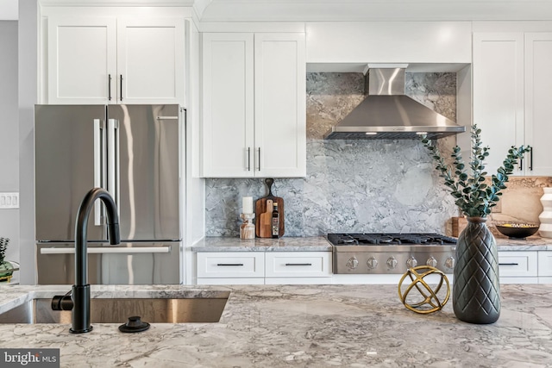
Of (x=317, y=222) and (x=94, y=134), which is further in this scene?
(x=317, y=222)

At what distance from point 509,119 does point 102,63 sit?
2828mm

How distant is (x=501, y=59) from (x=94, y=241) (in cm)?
304

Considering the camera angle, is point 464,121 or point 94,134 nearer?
point 94,134

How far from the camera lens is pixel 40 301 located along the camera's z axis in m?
1.53

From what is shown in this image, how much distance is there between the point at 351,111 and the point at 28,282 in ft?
8.22

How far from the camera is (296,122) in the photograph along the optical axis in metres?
3.15

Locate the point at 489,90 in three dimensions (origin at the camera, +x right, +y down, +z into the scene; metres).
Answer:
(1.54, -0.67, 3.15)

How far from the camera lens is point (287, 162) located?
3158 millimetres

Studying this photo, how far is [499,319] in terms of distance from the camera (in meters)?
1.23

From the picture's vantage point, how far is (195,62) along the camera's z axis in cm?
301

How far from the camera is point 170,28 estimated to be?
2797 millimetres

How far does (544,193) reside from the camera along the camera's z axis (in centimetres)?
336

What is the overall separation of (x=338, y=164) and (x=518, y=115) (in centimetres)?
134

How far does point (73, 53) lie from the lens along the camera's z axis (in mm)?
2801

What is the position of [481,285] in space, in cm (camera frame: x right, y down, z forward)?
(56, 28, 119)

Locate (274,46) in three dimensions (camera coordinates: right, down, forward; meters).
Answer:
(-0.01, -0.99, 3.14)

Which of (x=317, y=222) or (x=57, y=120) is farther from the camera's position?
(x=317, y=222)

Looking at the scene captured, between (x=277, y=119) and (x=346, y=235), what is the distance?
3.40 feet

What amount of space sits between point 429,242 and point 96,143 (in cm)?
223

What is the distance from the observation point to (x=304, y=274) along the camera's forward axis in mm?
2904
